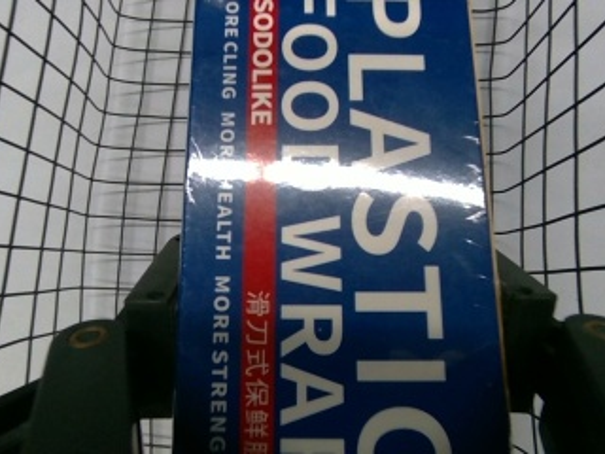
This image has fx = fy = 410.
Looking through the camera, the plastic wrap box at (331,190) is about 6.0 centimeters away.
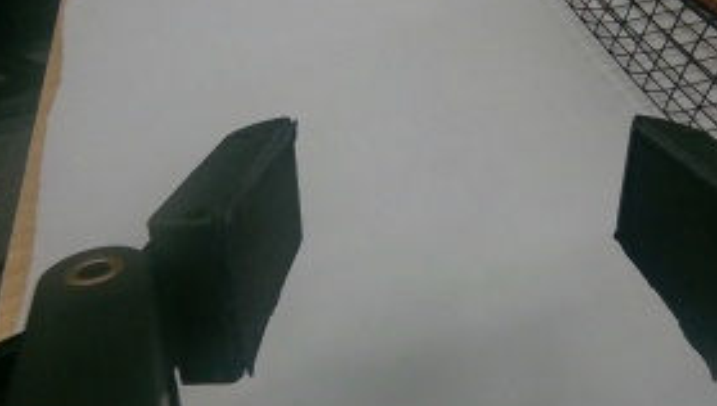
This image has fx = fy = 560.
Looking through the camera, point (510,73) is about 23.6 centimeters away.
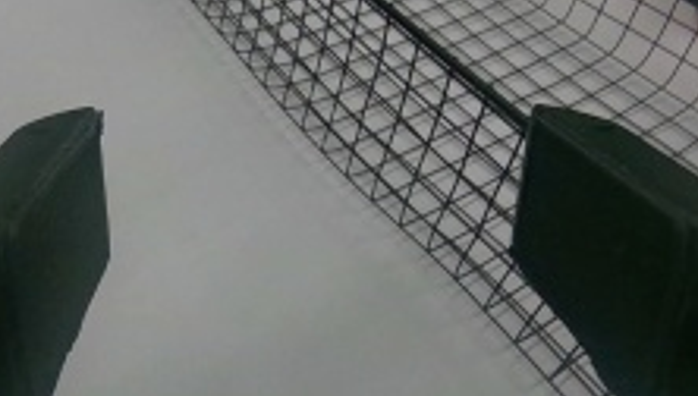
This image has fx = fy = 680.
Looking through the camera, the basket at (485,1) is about 32.8 centimeters away.
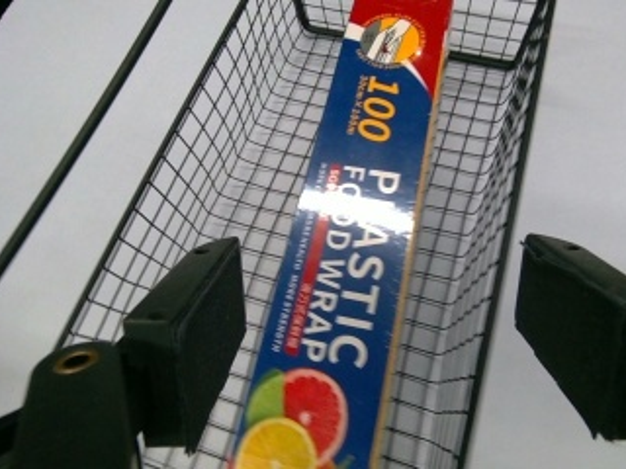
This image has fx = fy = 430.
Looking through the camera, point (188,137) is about 28.2 centimeters away.
